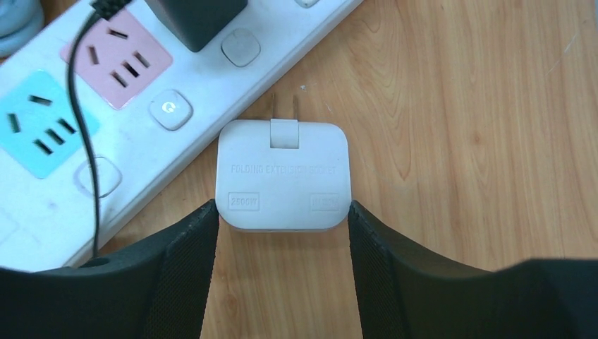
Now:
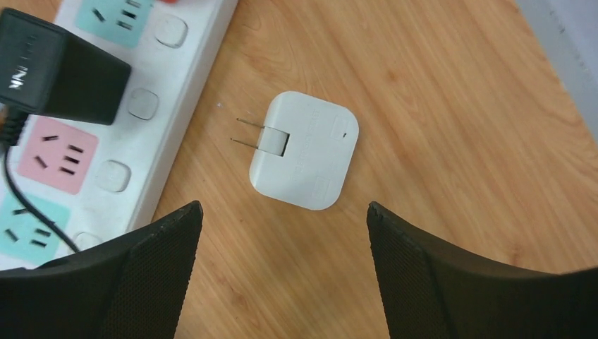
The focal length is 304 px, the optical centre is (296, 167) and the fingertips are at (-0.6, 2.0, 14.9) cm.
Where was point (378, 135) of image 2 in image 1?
[439, 191]
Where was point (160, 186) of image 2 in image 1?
[208, 141]
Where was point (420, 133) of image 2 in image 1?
[479, 205]
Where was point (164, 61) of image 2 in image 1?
[285, 14]
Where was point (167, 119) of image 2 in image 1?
[260, 76]
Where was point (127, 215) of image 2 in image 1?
[166, 160]
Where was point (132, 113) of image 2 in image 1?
[224, 51]
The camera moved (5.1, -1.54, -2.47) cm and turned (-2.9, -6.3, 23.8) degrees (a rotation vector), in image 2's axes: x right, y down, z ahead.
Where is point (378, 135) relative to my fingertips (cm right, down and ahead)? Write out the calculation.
Same point in image 1: (439, 191)
Lens distortion: small
Corrected for the turn = (439, 191) rotated by (2.9, 6.3, -23.8) degrees = (476, 106)
Shift in x = 476 - 378 = 98 px
Pixels from centre = 476 - 296 = 180 px
Depth = (focal length × move right - pixels from centre × move ahead) / shift = (304 × 5.1 - 180 × (-2.47)) / 98 = (1550.4 - (-444.6)) / 98 = 1995 / 98 = 20.4 cm
Right of the camera = (x - centre x) × depth / focal length = (378 - 296) × 20.4 / 304 = 5.5 cm
Down from the camera = (y - centre y) × depth / focal length = (135 - 167) × 20.4 / 304 = -2.1 cm
From the fingertips = (right, down, depth) - fingertips = (5.5, -2.1, 20.4) - (-0.6, 2.0, 14.9) = (6.1, -4.1, 5.5) cm
Between the fingers? no
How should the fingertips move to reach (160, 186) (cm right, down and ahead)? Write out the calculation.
Same point in image 1: (208, 141)
Lens distortion: small
Corrected for the turn = (208, 141) rotated by (2.9, 6.3, -23.8) degrees = (236, 157)
Shift in x = 236 - 160 = 76 px
Pixels from centre = 236 - 296 = -60 px
Depth = (focal length × move right - pixels from centre × move ahead) / shift = (304 × 5.1 - (-60) × (-2.47)) / 76 = (1550.4 - 148.2) / 76 = 1402.2 / 76 = 18.4 cm
Right of the camera = (x - centre x) × depth / focal length = (160 - 296) × 18.4 / 304 = -8.2 cm
Down from the camera = (y - centre y) × depth / focal length = (186 - 167) × 18.4 / 304 = 1.1 cm
From the fingertips = (right, down, depth) - fingertips = (-8.2, 1.1, 18.4) - (-0.6, 2.0, 14.9) = (-7.6, -0.9, 3.5) cm
Between the fingers? no
